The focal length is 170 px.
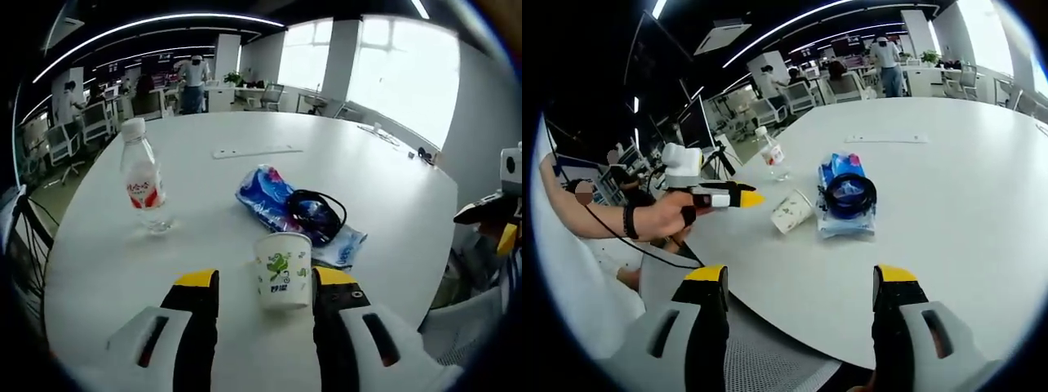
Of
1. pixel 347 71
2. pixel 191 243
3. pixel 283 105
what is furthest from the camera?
pixel 283 105

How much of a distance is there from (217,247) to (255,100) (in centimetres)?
343.5

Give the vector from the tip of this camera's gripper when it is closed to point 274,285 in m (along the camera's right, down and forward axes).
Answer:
(0.011, 0.039, 0.030)

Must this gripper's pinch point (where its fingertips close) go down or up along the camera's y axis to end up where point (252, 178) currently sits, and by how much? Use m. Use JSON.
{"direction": "up", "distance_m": 0.080}

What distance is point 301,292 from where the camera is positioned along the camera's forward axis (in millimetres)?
149

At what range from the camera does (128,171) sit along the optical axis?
155mm

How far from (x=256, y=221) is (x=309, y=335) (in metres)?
0.194

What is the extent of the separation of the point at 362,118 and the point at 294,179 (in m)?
2.561

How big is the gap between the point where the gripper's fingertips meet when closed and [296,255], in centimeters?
6.3

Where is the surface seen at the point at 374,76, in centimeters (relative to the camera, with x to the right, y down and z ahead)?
(165.2, -178.5, 175.6)

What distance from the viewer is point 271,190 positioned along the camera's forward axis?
11.92 inches

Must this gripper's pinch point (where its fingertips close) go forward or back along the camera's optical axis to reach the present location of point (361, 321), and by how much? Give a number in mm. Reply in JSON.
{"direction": "back", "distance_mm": 76}

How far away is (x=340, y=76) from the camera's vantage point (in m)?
2.227

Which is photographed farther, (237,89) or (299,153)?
(237,89)

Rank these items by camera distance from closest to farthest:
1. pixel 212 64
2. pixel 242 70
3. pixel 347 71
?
pixel 347 71
pixel 212 64
pixel 242 70

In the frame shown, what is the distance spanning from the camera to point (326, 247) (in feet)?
0.809

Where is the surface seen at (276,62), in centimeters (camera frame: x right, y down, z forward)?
(30.6, -363.8, 370.8)

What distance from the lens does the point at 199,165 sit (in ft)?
1.340

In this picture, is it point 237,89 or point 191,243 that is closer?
point 191,243

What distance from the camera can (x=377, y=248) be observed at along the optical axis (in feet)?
0.850

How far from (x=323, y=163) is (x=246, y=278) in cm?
41.7

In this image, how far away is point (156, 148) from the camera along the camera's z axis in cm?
46.7

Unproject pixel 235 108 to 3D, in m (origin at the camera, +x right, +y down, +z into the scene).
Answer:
(-0.689, -1.965, 3.516)

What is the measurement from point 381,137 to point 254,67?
543.7cm

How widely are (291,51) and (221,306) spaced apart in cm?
475.4

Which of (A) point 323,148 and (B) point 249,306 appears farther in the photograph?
(A) point 323,148

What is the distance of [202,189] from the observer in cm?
33.5
